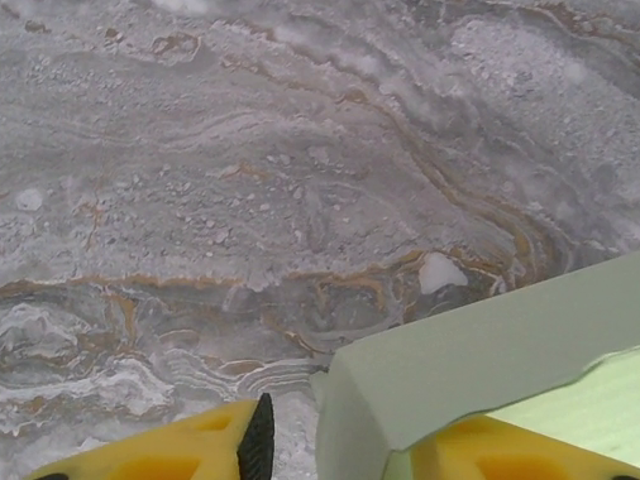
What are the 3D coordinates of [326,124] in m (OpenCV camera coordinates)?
(0.003, -0.053, 0.230)

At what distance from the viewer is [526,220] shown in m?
0.23

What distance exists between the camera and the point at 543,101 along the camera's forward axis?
24.1cm

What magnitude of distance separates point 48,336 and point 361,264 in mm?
132

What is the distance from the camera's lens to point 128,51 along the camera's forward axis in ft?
0.76

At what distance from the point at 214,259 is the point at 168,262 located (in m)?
0.02

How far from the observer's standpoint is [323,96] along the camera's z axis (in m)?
0.23

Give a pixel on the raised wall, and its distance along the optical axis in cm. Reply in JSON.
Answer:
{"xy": [528, 335], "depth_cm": 8.6}

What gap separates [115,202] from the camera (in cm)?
21.5

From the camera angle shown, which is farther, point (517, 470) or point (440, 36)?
point (440, 36)

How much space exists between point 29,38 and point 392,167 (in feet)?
0.58

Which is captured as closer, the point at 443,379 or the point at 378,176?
the point at 443,379

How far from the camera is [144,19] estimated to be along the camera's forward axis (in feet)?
0.77

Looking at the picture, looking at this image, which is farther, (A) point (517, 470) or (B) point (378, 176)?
(B) point (378, 176)

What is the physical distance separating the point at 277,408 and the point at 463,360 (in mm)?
135

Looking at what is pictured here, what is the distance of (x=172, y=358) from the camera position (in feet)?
0.67

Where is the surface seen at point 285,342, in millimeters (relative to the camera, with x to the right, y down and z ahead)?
(-14, 43, 208)

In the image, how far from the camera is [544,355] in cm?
8.2
